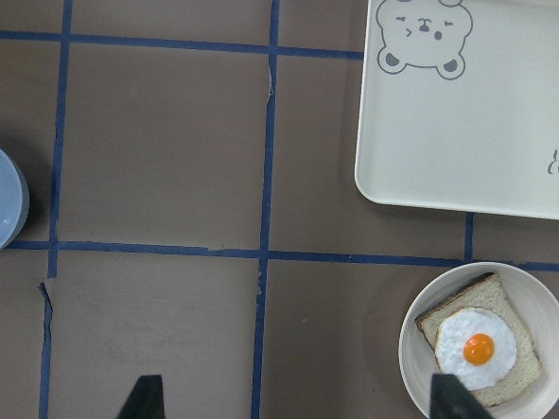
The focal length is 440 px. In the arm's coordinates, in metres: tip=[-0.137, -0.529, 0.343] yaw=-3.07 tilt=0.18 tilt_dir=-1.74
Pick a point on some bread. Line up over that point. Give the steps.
Bread: at (484, 293)
Spot straight below the gripper: (260, 296)
Gap right in the image ≈ 0.252 m
Gap up in the image ≈ -0.002 m
Image right, in the arm's axes = (cos(yaw), sin(yaw)) = (cos(-3.07), sin(-3.07)) = (-0.997, -0.072)
Image up, in the arm's axes = (-sin(yaw), cos(yaw)) = (0.072, -0.997)
Move = gap right × image right + gap up × image up = 0.252 × (-0.997, -0.072) + (-0.002) × (0.072, -0.997) = (-0.251, -0.016) m
Goal = tip + move = (-0.137, -0.529) + (-0.251, -0.016) = (-0.388, -0.545) m
Distance to move = √((-0.251)² + (-0.016)²) = 0.252 m
Lined up already (within 0.02 m)? 0.252 ≥ 0.02, so no
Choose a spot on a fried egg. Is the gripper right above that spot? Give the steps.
Fried egg: at (476, 347)
Spot straight below the gripper: (260, 296)
Gap right in the image ≈ 0.233 m
Gap up in the image ≈ -0.059 m
Image right, in the arm's axes = (cos(yaw), sin(yaw)) = (cos(-3.07), sin(-3.07)) = (-0.997, -0.072)
Image up, in the arm's axes = (-sin(yaw), cos(yaw)) = (0.072, -0.997)
Move = gap right × image right + gap up × image up = 0.233 × (-0.997, -0.072) + (-0.059) × (0.072, -0.997) = (-0.237, 0.042) m
Goal = tip + move = (-0.137, -0.529) + (-0.237, 0.042) = (-0.374, -0.487) m
Distance to move = √((-0.237)² + 0.042²) = 0.241 m
Lined up (within 0.02 m)? 0.241 ≥ 0.02, so no
